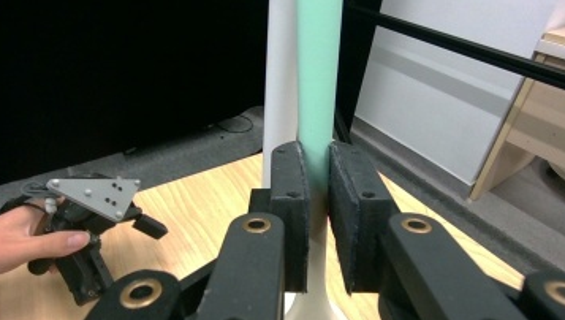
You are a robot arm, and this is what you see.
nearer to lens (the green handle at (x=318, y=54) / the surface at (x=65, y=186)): green handle at (x=318, y=54)
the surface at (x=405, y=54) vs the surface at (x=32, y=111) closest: surface at (x=32, y=111)
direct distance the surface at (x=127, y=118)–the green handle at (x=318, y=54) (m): 1.6
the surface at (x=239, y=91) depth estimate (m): 1.8
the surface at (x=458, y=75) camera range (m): 1.4
